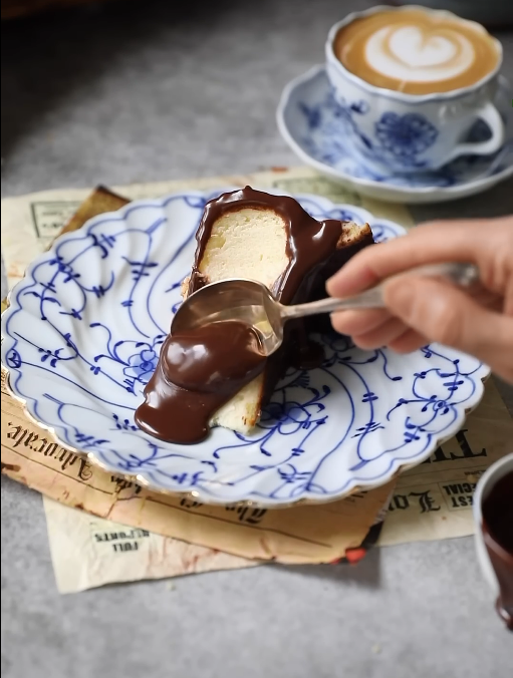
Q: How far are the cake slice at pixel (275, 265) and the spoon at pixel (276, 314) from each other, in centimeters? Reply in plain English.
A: Going straight from the cake slice at pixel (275, 265) to the spoon at pixel (276, 314) covers 3.7 centimeters.
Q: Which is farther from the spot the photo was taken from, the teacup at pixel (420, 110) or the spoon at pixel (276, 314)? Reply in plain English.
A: Between the teacup at pixel (420, 110) and the spoon at pixel (276, 314), the one lying at greater depth is the teacup.
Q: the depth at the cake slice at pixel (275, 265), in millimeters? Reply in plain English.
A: The range from the camera to the cake slice at pixel (275, 265) is 520 millimeters.
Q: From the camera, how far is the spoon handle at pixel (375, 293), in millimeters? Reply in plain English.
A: The spoon handle at pixel (375, 293) appears at a camera distance of 442 millimeters.
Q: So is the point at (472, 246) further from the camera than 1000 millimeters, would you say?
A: No
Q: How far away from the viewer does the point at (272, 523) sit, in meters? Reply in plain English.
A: The depth of the point at (272, 523) is 0.479 meters.
